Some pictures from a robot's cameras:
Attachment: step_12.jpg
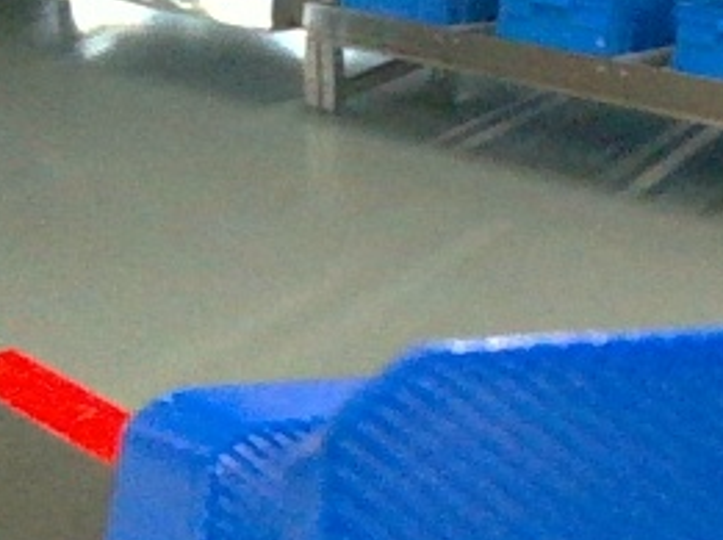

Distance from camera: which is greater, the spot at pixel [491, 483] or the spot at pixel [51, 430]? The spot at pixel [51, 430]
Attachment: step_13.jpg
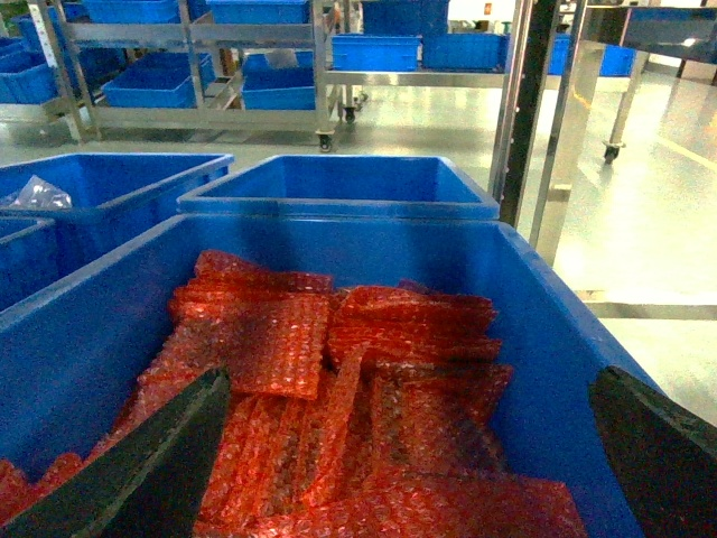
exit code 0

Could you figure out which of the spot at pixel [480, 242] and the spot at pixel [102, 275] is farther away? The spot at pixel [480, 242]
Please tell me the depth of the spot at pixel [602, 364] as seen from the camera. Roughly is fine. 9 inches
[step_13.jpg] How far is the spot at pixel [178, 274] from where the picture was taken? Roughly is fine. 17 inches
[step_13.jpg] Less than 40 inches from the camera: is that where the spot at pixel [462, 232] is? Yes
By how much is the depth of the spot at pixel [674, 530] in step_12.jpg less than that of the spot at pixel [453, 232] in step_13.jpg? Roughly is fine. 16 inches
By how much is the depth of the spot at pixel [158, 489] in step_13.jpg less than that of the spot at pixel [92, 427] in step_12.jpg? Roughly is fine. 20 inches
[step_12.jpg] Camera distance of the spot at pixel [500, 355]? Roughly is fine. 3 inches
